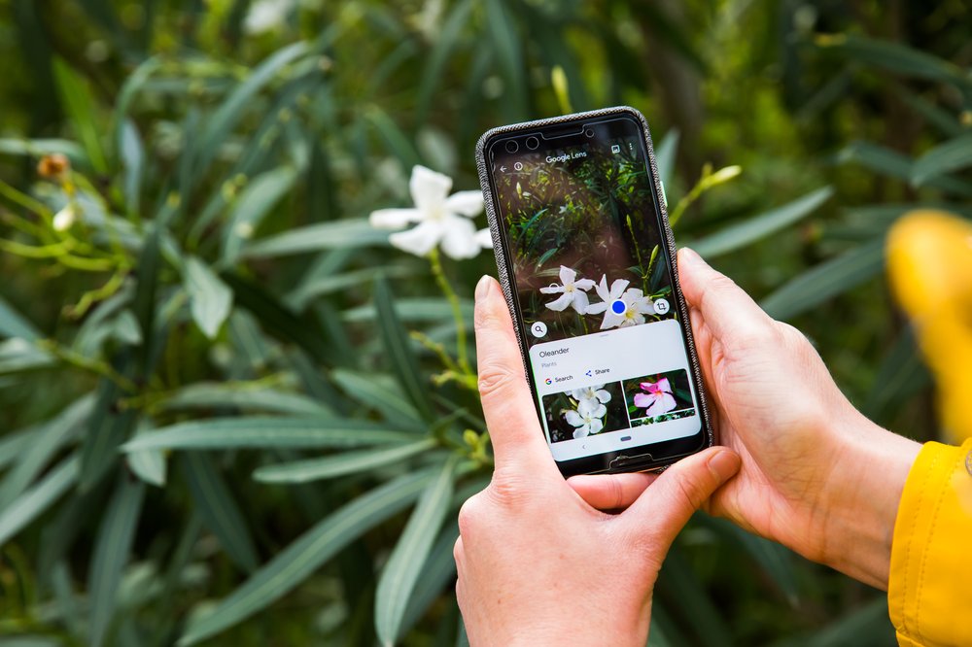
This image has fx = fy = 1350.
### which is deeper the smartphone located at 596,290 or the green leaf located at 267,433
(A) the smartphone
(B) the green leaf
B

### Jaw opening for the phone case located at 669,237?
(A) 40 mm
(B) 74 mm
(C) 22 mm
B

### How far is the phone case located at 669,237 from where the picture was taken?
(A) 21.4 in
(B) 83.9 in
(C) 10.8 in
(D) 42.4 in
A

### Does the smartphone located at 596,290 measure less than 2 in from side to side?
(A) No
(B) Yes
A

